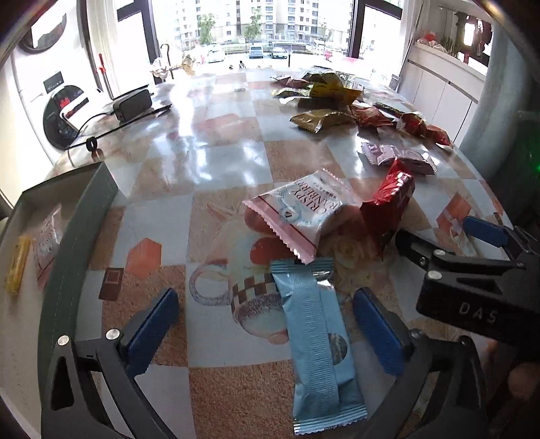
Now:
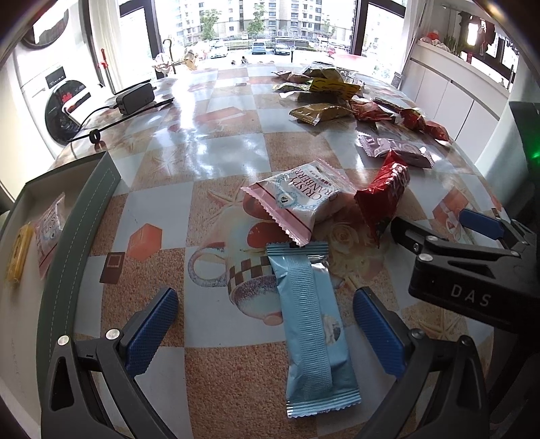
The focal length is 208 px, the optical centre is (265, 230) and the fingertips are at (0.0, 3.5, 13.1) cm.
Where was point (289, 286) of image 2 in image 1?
[295, 305]
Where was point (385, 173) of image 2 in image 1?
[390, 182]
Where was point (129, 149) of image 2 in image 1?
[126, 158]
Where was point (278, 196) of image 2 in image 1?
[282, 210]
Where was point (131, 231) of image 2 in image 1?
[130, 245]
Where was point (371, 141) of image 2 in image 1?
[374, 148]
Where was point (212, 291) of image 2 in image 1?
[215, 310]
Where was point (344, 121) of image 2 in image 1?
[345, 127]
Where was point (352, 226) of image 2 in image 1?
[357, 239]
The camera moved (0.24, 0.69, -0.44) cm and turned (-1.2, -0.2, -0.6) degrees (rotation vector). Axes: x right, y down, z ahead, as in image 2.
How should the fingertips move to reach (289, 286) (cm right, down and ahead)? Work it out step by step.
Match in image 1: (295, 305)
Lens distortion: too large to triangulate
Depth by eye ≈ 10.1 cm
Right of the camera = (x − centre x) × depth ÷ focal length = (289 − 265) × 10.1 ÷ 208 = 1.2 cm
Down from the camera = (y − centre y) × depth ÷ focal length = (286 − 230) × 10.1 ÷ 208 = 2.7 cm
From the fingertips = (right, down, depth) − fingertips = (1.2, 2.7, 10.1) − (0.0, 3.5, 13.1) = (1.2, -0.8, -3.0) cm
If I closed now, would that point be between the fingertips? maybe
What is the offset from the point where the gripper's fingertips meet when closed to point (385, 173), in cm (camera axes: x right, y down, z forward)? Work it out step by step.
Match in image 1: (390, 182)
Lens distortion: too large to triangulate
Depth by eye ≈ 13.9 cm
Right of the camera ≈ 9.4 cm
Down from the camera ≈ -4.5 cm
From the fingertips = (right, down, depth) − fingertips = (9.4, -4.5, 13.9) − (0.0, 3.5, 13.1) = (9.4, -8.0, 0.8) cm
If I closed now, would that point be between the fingertips? no
